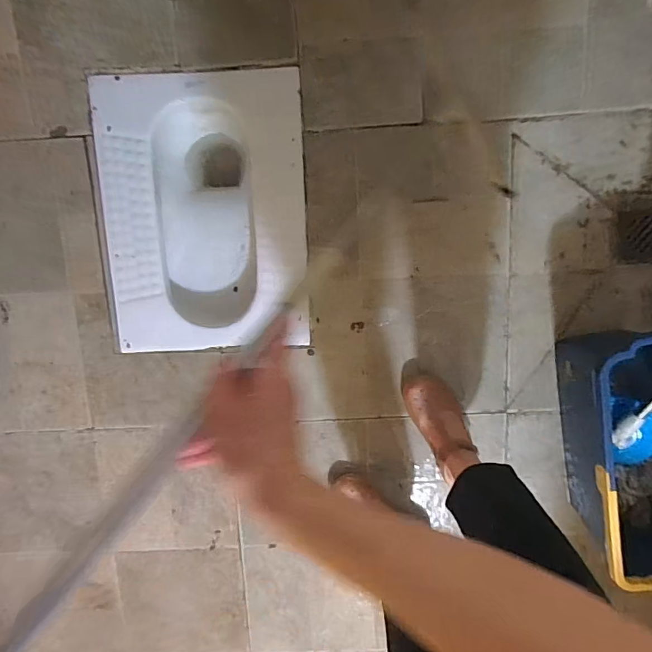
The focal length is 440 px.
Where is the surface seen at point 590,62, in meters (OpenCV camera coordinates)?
(0.479, -0.478, 0.792)

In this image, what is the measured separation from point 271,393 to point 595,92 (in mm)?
869

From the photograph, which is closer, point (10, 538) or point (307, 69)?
point (307, 69)

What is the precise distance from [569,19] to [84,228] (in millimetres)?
979

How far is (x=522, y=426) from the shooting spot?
0.94m

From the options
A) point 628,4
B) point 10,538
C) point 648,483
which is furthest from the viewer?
point 10,538

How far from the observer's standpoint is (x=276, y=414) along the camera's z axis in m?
0.31

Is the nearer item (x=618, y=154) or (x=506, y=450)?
(x=618, y=154)

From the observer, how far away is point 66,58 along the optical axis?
810 millimetres

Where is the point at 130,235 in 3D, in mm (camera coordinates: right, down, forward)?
(-391, -180, 871)

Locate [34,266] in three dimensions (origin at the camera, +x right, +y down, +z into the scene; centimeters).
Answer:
(-58.6, -12.0, 87.7)

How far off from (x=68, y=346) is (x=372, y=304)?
63.4 centimetres

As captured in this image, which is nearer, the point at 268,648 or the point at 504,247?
the point at 504,247

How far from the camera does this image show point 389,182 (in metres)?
0.84

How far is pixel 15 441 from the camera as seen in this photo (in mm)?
943

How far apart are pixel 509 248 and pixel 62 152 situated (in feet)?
2.93

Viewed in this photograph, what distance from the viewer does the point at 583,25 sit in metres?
0.78

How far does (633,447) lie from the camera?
0.82m

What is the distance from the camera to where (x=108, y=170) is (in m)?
0.84

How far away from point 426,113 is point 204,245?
1.701 ft

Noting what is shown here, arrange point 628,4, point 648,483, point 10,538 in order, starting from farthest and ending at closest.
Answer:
1. point 10,538
2. point 648,483
3. point 628,4

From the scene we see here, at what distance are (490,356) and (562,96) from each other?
20.07 inches

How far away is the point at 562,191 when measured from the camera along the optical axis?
84.5 centimetres
